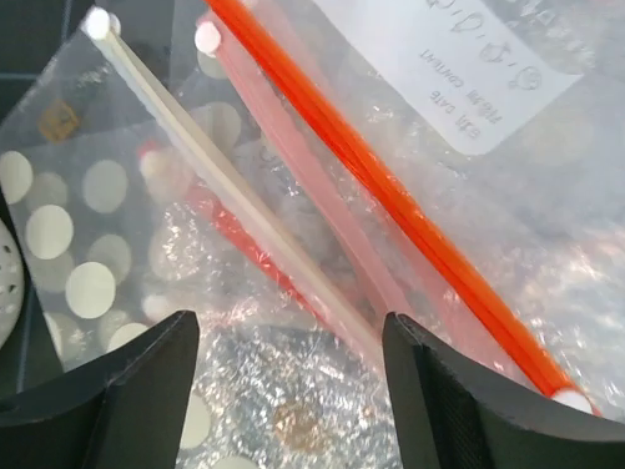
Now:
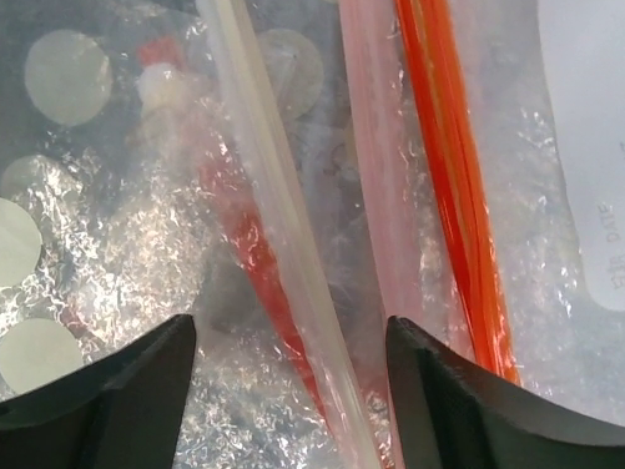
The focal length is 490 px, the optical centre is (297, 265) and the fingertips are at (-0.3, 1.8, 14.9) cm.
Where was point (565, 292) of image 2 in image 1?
[443, 159]
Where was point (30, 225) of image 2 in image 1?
[106, 271]
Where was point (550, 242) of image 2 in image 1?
[414, 134]
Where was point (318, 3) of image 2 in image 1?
[219, 81]
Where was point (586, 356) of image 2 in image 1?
[478, 186]
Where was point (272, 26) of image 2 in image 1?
[199, 106]
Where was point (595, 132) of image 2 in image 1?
[401, 58]
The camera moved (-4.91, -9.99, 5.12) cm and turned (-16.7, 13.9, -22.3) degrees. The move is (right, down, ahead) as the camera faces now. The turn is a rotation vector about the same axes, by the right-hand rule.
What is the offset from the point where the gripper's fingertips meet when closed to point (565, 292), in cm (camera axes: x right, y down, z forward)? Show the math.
In image 1: (443, 159)
Lens distortion: small
Without the rotation = (443, 159) rotated by (16.7, -13.9, 22.3) degrees = (388, 54)
Parallax in y = 54 − 292 = -238 px
Pixels from centre = 54 − 265 = -211 px
Depth = (focal length × move down − pixels from centre × move ahead) / parallax = (490 × (-9.99) − (-211) × 5.12) / (-238) = (-4895.1 − (-1080.32)) / (-238) = -3814.78 / (-238) = 16.0 cm
Right of the camera = (x − centre x) × depth / focal length = (565 − 297) × 16.0 / 490 = 8.8 cm
Down from the camera = (y − centre y) × depth / focal length = (292 − 265) × 16.0 / 490 = 0.9 cm
Offset = (right, down, depth) − fingertips = (8.8, 0.9, 16.0) − (-0.3, 1.8, 14.9) = (9.1, -0.9, 1.1) cm
Is that point where the fingertips would close? no
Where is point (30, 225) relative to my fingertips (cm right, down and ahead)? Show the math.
In image 1: (106, 271)
Lens distortion: small
Without the rotation = (106, 271) rotated by (16.7, -13.9, 22.3) degrees = (-19, 0)
Parallax in y = 0 − 225 = -225 px
Pixels from centre = 0 − 265 = -265 px
Depth = (focal length × move down − pixels from centre × move ahead) / parallax = (490 × (-9.99) − (-265) × 5.12) / (-225) = (-4895.1 − (-1356.8)) / (-225) = -3538.3 / (-225) = 15.7 cm
Right of the camera = (x − centre x) × depth / focal length = (30 − 297) × 15.7 / 490 = -8.6 cm
Down from the camera = (y − centre y) × depth / focal length = (225 − 265) × 15.7 / 490 = -1.3 cm
Offset = (right, down, depth) − fingertips = (-8.6, -1.3, 15.7) − (-0.3, 1.8, 14.9) = (-8.3, -3.1, 0.8) cm
Is that point where the fingertips would close? no
